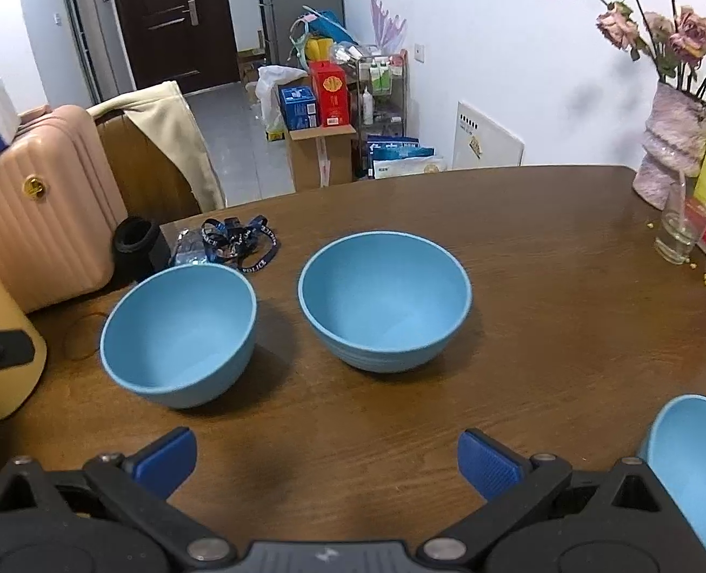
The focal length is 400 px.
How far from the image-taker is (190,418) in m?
0.321

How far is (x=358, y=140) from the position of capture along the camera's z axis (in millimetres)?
1937

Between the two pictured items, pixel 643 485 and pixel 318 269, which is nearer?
pixel 643 485

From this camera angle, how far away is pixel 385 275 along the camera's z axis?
39.6cm

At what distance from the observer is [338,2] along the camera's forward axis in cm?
230.7

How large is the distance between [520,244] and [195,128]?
1.741ft

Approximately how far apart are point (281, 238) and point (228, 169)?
207.3 cm

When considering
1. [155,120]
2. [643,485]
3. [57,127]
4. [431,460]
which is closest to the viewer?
[643,485]

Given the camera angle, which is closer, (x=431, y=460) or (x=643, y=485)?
(x=643, y=485)

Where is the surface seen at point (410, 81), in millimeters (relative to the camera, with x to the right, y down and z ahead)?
(286, -1013, 1773)

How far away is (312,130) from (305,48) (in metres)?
0.875

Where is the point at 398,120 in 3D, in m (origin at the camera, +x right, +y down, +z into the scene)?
(0.240, -0.869, 1.961)

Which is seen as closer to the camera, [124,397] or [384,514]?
[384,514]

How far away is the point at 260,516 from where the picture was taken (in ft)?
0.847

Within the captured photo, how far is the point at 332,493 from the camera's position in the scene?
0.892 feet

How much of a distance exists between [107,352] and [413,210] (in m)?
0.417

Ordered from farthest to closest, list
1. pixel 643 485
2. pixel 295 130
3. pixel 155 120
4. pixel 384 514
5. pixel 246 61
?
pixel 246 61 → pixel 295 130 → pixel 155 120 → pixel 384 514 → pixel 643 485

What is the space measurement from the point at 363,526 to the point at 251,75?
13.559 ft

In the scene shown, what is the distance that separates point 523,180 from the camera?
2.026 ft

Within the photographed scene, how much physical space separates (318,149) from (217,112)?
2043 mm

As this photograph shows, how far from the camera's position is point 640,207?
1.917 ft

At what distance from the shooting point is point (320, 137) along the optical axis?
1.779m

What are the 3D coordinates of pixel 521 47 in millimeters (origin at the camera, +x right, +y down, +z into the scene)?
(502, -723, 960)
